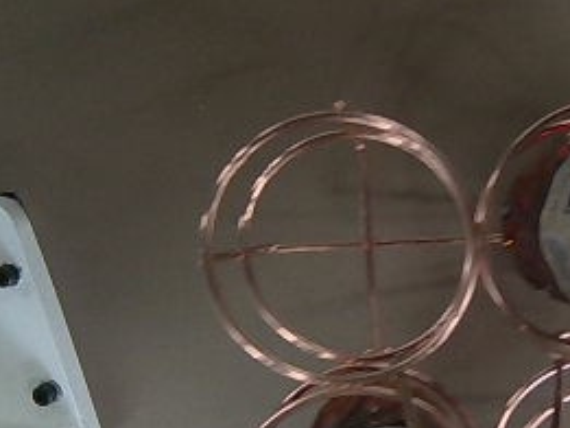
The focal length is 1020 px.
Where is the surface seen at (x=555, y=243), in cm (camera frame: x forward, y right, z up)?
(33.1, 9.0, -0.9)

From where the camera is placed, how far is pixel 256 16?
45.4 centimetres

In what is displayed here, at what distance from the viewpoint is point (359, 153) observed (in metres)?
0.449

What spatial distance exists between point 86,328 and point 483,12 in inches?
9.46

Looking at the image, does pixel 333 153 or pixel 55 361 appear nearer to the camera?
pixel 333 153

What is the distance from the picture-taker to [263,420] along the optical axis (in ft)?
1.600

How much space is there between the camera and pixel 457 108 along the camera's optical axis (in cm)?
43.4

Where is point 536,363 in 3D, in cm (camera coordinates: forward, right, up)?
(44.2, 11.2, -6.7)

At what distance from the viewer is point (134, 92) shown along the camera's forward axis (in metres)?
0.477

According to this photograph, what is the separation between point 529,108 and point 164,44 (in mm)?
163

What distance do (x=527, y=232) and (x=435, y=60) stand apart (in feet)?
0.294

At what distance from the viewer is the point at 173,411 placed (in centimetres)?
50.1

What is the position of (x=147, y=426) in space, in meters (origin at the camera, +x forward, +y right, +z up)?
(0.507, -0.067, -0.105)

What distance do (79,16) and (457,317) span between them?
0.214 metres

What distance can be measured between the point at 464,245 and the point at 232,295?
113 millimetres

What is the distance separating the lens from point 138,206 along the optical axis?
48.7cm

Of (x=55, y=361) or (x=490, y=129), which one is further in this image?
(x=55, y=361)

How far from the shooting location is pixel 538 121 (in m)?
0.422

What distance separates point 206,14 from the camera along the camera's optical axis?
460mm

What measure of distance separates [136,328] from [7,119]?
0.113 meters
